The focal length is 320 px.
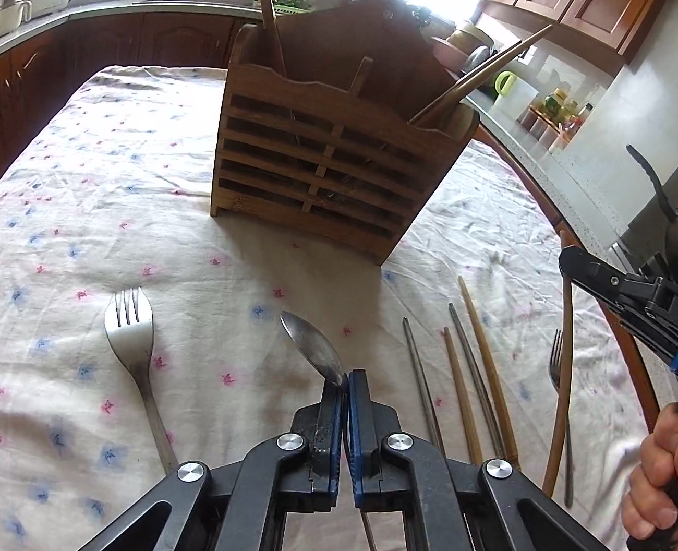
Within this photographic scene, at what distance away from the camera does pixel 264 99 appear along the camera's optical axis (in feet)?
0.527

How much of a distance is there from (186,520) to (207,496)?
0.011 m

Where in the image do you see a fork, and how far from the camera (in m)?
(135, 342), 0.136 m

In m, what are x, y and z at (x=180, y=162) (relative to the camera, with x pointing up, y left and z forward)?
(0.102, 0.139, 0.248)

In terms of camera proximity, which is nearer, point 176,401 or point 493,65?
point 176,401

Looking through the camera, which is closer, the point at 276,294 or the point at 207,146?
the point at 276,294

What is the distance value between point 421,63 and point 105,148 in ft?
0.926

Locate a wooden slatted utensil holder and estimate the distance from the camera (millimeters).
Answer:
[325, 164], 192 millimeters

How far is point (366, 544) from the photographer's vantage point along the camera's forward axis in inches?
4.76

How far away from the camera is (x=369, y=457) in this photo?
7.1 cm

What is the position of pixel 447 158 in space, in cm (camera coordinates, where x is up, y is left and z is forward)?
(7.3, -6.6, 18.1)

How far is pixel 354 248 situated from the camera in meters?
0.253

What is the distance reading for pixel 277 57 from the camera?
16.7cm

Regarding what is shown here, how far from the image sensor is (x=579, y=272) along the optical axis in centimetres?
14.9

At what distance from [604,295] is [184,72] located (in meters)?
0.553

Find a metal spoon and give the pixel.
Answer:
(313,346)

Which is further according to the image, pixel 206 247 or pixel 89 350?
pixel 206 247

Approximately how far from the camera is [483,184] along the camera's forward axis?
470mm

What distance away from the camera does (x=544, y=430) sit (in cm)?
20.6

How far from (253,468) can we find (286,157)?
0.175m
